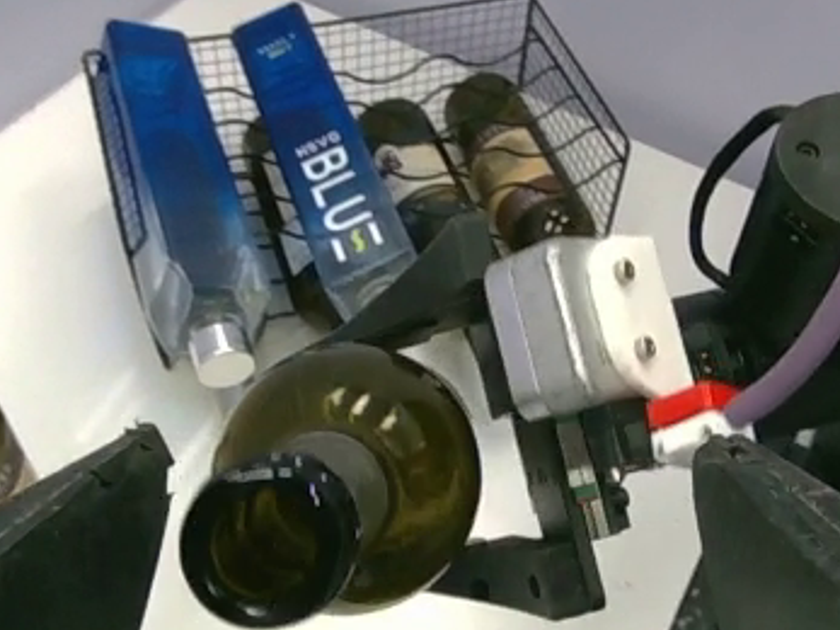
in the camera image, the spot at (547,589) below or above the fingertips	below
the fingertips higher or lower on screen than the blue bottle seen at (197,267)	lower
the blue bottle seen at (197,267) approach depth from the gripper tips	312 millimeters
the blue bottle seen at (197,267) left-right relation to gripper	left
